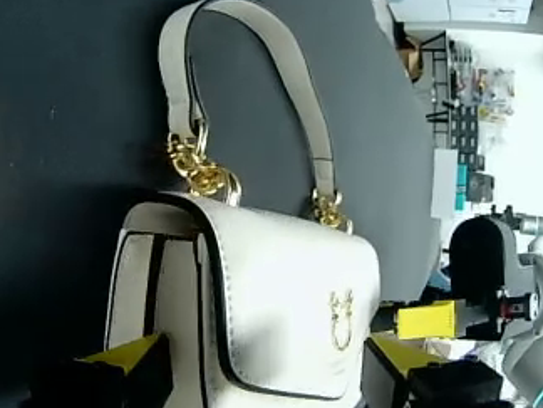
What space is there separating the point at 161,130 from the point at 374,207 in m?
0.385

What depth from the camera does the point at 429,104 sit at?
4940 millimetres

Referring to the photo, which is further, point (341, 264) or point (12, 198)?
point (341, 264)

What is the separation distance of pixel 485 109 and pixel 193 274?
228.26 inches

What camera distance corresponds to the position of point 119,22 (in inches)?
4.59

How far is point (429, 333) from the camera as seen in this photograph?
24.0 centimetres

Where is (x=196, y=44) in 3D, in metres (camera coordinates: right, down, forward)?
(-0.035, -0.077, 0.156)

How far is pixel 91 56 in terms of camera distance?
108 millimetres

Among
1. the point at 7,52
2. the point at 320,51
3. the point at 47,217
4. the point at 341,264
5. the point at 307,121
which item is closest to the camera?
the point at 7,52

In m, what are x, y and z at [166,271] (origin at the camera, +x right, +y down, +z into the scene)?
(-0.035, 0.022, 0.113)

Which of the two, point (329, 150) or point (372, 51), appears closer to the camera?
point (329, 150)

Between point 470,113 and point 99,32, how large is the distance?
5.694m

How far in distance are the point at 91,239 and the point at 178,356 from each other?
52 mm

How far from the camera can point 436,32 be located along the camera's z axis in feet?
14.659

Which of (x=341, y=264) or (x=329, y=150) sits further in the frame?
(x=329, y=150)

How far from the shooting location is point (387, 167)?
53.6 centimetres

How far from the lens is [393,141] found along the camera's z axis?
0.567 m

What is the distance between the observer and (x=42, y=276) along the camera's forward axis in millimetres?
99

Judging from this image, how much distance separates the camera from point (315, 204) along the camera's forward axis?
0.279m

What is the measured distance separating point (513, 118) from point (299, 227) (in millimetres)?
5846

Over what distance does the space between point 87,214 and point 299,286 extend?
0.090 meters

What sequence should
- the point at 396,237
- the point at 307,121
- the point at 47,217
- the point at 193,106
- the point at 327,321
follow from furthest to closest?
the point at 396,237
the point at 307,121
the point at 327,321
the point at 193,106
the point at 47,217

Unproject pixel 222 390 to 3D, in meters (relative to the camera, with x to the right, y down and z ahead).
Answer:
(-0.016, 0.060, 0.102)
